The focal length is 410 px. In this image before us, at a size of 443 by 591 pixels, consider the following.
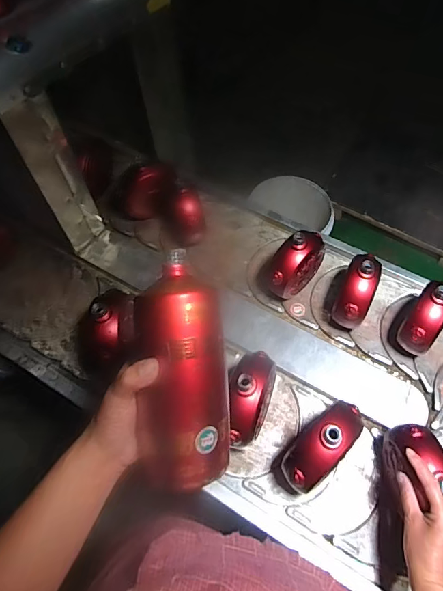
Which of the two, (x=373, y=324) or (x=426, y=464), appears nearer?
(x=426, y=464)

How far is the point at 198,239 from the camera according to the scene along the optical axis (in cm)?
87.9

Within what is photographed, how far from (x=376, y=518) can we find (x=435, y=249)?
119.9 cm

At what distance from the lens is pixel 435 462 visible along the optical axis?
1.857 feet

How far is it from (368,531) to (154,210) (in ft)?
2.312

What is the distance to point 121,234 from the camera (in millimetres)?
969

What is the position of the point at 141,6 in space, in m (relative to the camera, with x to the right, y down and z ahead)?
(-0.149, -0.536, 0.704)

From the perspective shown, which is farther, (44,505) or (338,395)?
(338,395)

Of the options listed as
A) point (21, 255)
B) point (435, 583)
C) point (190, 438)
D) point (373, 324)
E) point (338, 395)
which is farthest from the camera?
point (21, 255)

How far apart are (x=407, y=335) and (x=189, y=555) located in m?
0.465

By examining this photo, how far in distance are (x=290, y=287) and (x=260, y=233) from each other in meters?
0.188

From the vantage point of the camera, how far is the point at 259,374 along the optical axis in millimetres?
650

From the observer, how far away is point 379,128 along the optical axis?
1.631 metres

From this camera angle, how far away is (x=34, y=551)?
0.406 m

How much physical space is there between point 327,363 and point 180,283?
448 mm

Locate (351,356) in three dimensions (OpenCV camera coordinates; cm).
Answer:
(25.0, 10.9, 77.6)

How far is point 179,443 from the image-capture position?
1.274 ft

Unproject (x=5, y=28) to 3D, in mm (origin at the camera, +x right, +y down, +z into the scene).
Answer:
(-322, -404, 606)

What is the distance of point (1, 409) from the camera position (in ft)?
4.659

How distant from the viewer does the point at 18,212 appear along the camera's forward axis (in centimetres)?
87.8

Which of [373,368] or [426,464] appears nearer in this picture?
[426,464]

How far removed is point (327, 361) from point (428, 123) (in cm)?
134.3

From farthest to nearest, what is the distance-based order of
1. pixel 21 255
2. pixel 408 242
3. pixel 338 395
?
1. pixel 408 242
2. pixel 21 255
3. pixel 338 395
